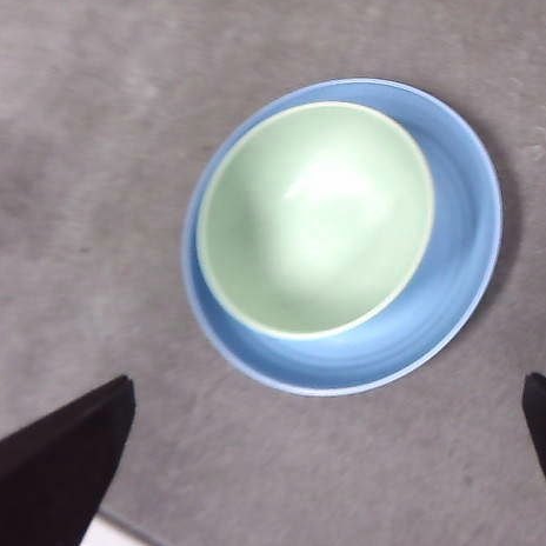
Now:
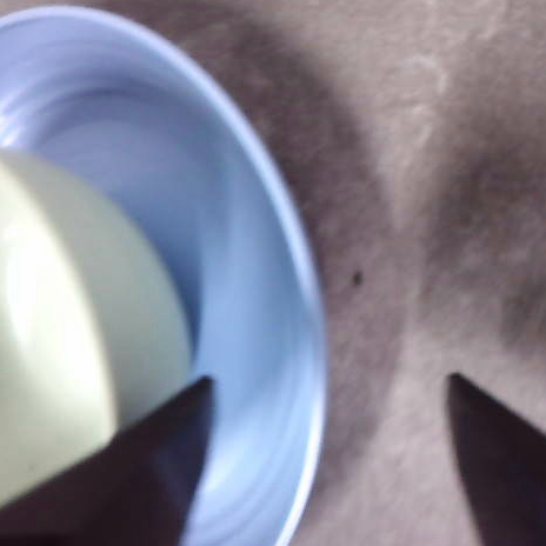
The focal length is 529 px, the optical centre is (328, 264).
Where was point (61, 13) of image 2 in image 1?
[375, 81]
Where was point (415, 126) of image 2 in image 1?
[534, 153]
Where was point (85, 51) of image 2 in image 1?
[374, 101]
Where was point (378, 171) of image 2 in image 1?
[514, 170]
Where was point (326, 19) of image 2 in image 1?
[495, 108]
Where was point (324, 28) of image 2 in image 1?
[494, 111]
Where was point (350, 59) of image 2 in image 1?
[505, 124]
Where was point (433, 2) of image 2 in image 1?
out of view
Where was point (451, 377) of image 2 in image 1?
on the gripper
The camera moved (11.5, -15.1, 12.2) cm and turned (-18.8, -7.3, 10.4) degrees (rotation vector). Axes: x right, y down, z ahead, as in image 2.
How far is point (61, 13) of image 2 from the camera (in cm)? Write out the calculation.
Match in image 1: (375, 81)
Lens distortion: small
Without the rotation = (375, 81) rotated by (18.8, 7.3, -10.4) degrees = (401, -167)
Shift in x = 401 - 61 = 340 px
Pixels from centre = 401 - 328 = 73 px
Depth = (focal length · move right - pixels from centre · move ahead) / shift = (529 · 11.5 - 73 · 12.2) / 340 = (6083.5 - 890.6) / 340 = 5192.9 / 340 = 15.3 cm
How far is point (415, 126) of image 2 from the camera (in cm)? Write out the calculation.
Match in image 1: (534, 153)
Lens distortion: small
Without the rotation = (534, 153) rotated by (18.8, 7.3, -10.4) degrees = (609, -117)
Shift in y = -117 - 126 = -243 px
Pixels from centre = -117 - 264 = -381 px
Depth = (focal length · move down - pixels from centre · move ahead) / shift = (529 · (-15.1) - (-381) · 12.2) / (-243) = (-7987.9 - (-4648.2)) / (-243) = -3339.7 / (-243) = 13.7 cm
